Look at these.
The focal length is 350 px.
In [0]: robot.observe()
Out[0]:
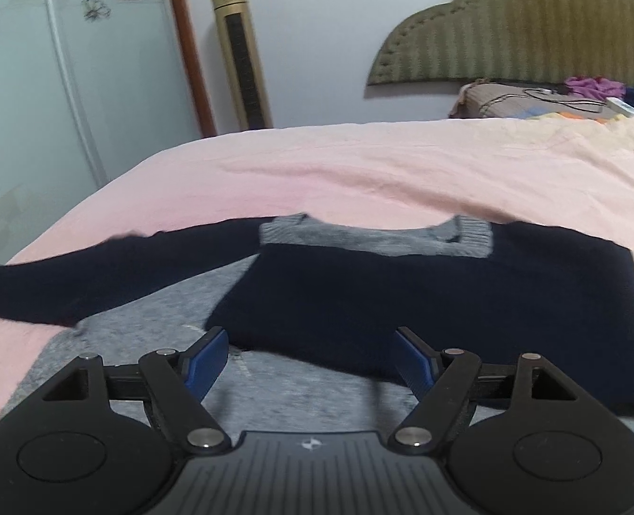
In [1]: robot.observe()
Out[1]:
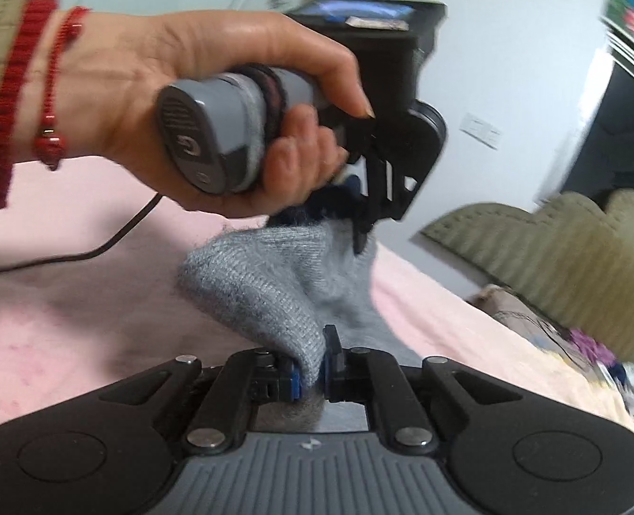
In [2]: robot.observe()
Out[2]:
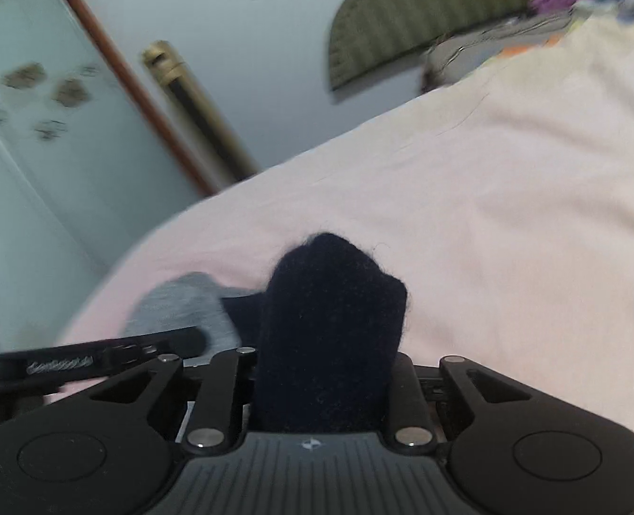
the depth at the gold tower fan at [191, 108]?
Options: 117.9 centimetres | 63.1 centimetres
117.9 centimetres
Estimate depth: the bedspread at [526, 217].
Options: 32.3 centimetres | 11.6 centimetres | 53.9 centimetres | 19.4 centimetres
19.4 centimetres
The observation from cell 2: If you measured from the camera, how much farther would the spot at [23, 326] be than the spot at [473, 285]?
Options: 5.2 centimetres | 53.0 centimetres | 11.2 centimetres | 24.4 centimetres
53.0 centimetres
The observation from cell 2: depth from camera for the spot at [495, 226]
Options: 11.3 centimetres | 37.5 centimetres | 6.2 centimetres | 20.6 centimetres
20.6 centimetres
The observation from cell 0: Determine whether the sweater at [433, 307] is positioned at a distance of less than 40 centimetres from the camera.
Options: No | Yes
Yes
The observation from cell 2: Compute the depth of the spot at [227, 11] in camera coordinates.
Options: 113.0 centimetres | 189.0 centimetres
113.0 centimetres
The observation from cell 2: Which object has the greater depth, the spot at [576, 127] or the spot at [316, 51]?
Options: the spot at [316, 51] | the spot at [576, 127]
the spot at [316, 51]
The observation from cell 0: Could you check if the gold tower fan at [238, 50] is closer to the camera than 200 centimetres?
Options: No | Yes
Yes
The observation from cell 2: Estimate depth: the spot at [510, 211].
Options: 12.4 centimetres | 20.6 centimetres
20.6 centimetres
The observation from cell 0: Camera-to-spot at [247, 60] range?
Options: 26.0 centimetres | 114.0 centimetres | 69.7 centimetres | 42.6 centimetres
114.0 centimetres
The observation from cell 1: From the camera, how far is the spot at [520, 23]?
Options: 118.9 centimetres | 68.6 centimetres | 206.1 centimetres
118.9 centimetres
